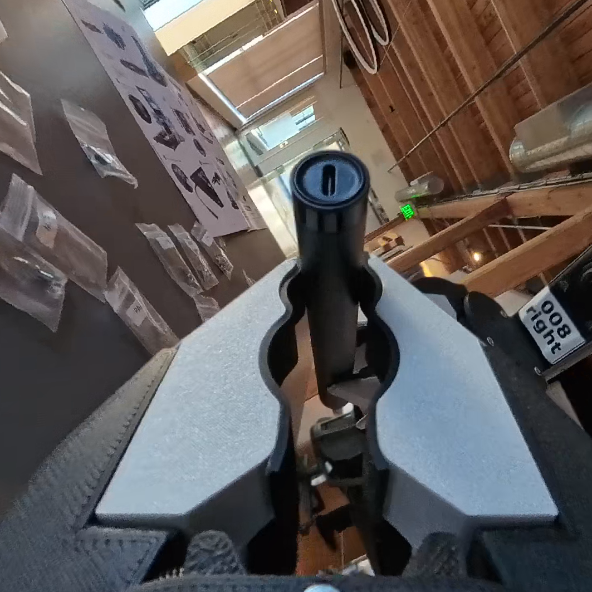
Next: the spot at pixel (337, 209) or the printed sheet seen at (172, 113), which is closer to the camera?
the spot at pixel (337, 209)
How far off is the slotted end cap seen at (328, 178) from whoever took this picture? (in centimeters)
9.7 cm
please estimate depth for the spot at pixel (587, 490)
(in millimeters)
62 mm
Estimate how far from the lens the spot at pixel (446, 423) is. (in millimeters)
75 mm
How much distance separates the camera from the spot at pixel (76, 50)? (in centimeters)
40.8 cm
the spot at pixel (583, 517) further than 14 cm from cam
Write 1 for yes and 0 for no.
0
